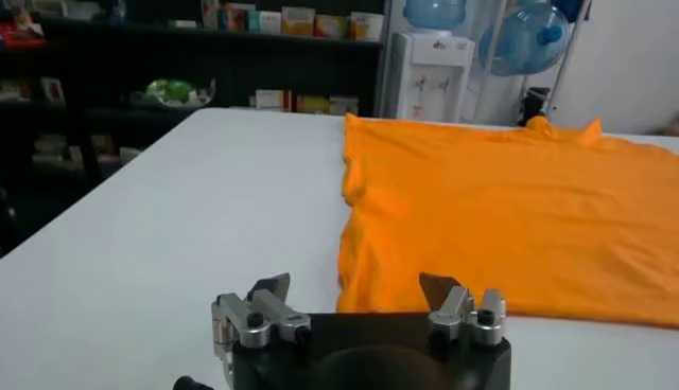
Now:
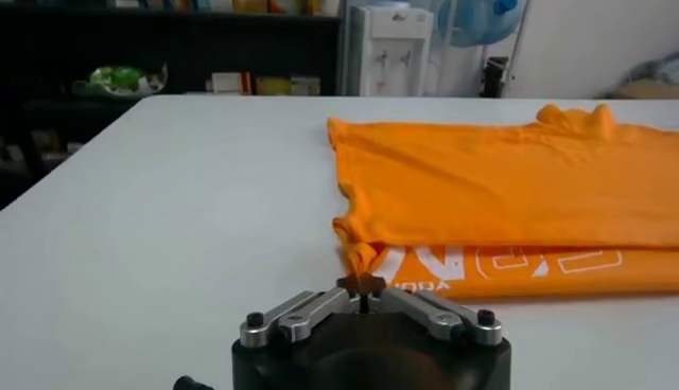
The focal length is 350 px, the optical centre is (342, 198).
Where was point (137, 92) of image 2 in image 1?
[186, 104]
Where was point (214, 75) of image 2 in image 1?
[258, 92]
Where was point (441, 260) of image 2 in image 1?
moved
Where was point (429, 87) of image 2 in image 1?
[466, 114]
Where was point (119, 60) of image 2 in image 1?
[173, 75]
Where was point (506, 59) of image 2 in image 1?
[548, 90]
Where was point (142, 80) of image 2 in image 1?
[192, 93]
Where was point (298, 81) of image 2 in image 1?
[337, 100]
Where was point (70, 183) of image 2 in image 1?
[128, 182]
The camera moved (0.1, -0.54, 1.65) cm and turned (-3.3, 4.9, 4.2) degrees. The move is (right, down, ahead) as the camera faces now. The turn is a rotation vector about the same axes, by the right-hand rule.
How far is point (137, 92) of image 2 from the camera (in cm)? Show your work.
In image 1: (186, 104)
Lens distortion: small
Corrected for the turn = (186, 104) rotated by (3.3, -4.9, -4.2) degrees = (138, 91)
Parallax in x = 138 - 137 = 1 px, too small to triangulate
Depth ~ 150.5 cm
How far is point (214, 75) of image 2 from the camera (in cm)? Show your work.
In image 1: (258, 92)
Lens distortion: small
Corrected for the turn = (258, 92) rotated by (3.3, -4.9, -4.2) degrees = (215, 74)
Parallax in x = 215 - 214 = 1 px, too small to triangulate
Depth ~ 166.2 cm
